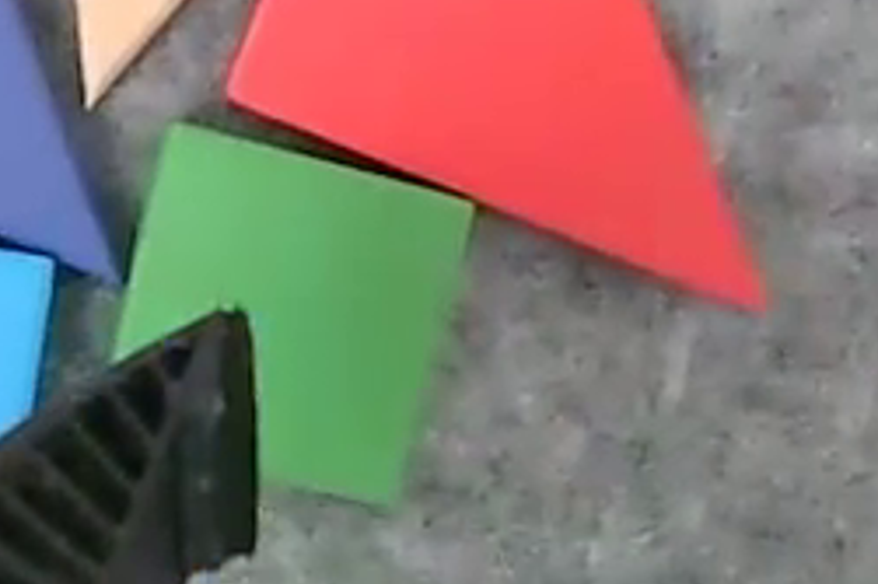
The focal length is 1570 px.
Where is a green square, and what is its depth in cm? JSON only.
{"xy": [337, 257], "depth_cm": 17.2}
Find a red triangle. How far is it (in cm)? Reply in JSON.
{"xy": [452, 26], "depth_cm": 17.7}
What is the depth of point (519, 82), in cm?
17.9
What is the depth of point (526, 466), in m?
0.186
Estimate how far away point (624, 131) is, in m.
0.182
